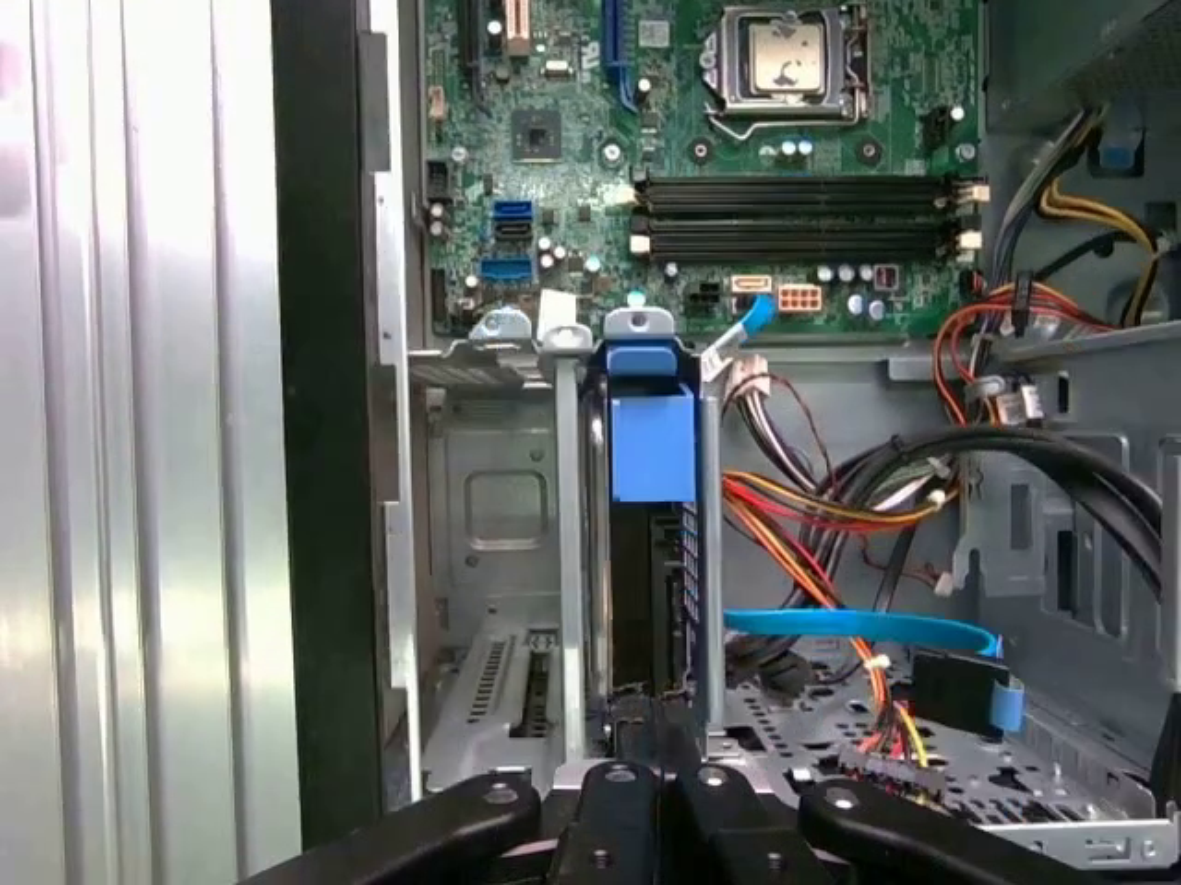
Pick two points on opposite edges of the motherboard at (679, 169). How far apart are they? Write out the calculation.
True size ≈ 24.1 cm
Edges: (425, 169), (977, 169)
Apparent size = 977 - 425 = 552 px
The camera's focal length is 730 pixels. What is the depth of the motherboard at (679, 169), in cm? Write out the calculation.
Distance from the camera = focal length × true size / apparent size = 730 × 24.1 / 552 = 31.9 cm
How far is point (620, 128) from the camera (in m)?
0.315
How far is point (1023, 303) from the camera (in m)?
0.284
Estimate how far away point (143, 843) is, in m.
0.334
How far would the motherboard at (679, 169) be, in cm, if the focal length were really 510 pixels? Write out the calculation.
Distance from the camera = focal length × true size / apparent size = 510 × 24.1 / 552 = 22.3 cm
